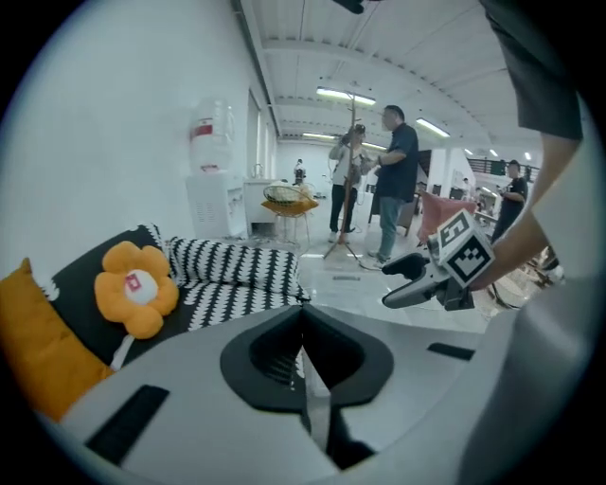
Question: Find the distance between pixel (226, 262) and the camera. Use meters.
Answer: approx. 0.52 m

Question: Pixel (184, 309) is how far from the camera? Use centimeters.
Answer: approx. 39 cm

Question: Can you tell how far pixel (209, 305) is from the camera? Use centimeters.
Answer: approx. 42 cm

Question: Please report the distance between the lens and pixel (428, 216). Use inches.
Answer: approx. 53 in

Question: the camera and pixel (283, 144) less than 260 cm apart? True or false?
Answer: false

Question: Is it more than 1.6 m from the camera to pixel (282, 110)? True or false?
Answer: true

